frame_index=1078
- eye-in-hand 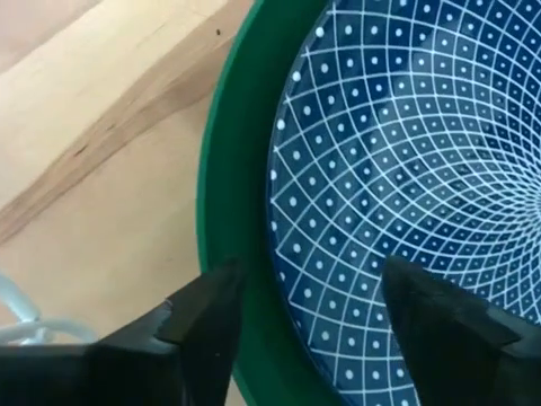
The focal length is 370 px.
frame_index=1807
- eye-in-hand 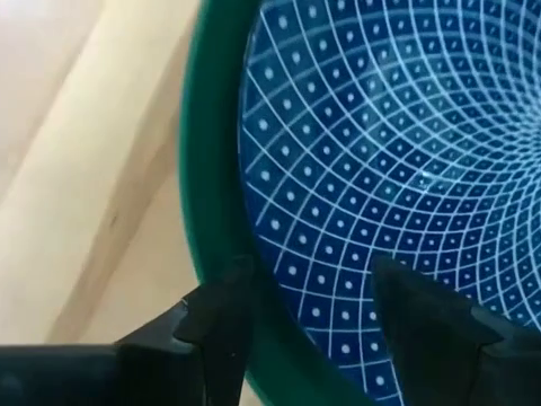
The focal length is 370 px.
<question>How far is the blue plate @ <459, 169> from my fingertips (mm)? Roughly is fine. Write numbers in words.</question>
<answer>sixty-six millimetres</answer>
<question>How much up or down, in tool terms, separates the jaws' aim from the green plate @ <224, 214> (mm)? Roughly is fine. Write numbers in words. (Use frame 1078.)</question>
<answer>eleven millimetres up</answer>
